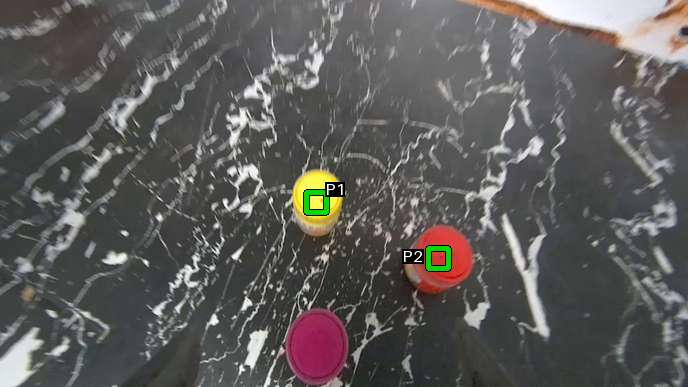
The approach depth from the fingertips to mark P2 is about 7.3 cm.
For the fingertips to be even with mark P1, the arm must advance 9.7 cm.
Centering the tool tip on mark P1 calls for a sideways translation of 1.1 cm to the left.
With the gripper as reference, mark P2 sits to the right.
